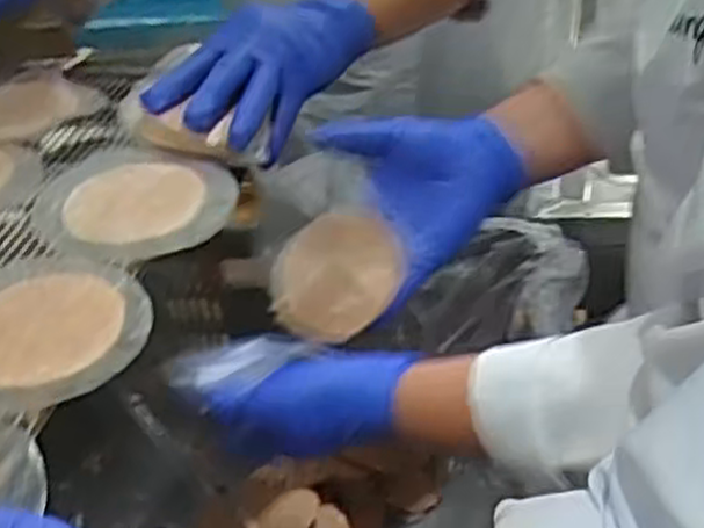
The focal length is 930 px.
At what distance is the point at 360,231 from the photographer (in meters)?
0.610

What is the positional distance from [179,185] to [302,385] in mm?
146

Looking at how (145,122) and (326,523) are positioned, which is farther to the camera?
(326,523)

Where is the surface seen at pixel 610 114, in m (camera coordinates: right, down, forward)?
(0.178, -0.103, 0.644)

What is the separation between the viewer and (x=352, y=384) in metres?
0.536

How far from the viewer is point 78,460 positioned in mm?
852

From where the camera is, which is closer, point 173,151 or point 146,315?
point 146,315

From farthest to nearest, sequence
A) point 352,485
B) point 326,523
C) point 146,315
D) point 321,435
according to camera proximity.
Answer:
point 352,485 → point 326,523 → point 321,435 → point 146,315

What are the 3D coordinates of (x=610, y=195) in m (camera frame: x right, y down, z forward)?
(0.230, -0.061, 0.829)

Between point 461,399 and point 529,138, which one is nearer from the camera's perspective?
point 461,399

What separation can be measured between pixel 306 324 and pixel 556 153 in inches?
8.29

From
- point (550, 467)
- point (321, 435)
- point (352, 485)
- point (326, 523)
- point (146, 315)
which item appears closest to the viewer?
point (550, 467)

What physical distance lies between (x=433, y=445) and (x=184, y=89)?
0.972ft

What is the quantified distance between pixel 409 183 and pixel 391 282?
0.067 m

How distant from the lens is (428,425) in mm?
524

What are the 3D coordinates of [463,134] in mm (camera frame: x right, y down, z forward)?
(75, -88, 628)

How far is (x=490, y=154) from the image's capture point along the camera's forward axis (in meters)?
0.632

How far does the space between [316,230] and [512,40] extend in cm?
47.6

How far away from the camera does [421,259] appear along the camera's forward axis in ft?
2.006

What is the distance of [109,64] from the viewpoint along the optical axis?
137.1cm

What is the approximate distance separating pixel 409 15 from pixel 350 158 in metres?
0.261

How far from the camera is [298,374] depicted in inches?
21.45

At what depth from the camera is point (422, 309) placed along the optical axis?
81.6 cm
